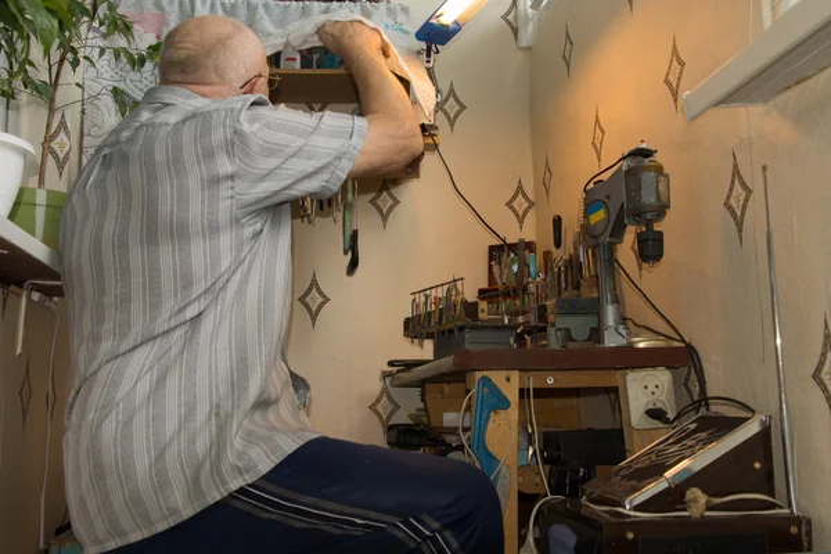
(1) What does the drill press at (612, 222) measure across? Answer in m.
Solution: 0.15 m
(2) Let me know the length of the drill press at (612, 222). Answer in m.
Solution: 0.40 m
(3) How far is the wire at (49, 424) from where the picture was taken? Answer in m.
Solution: 2.60 m
(4) Order the toolbox at (472, 338) and the electrical cord at (682, 514) by distance to the camera: which is closest?
Solution: the electrical cord
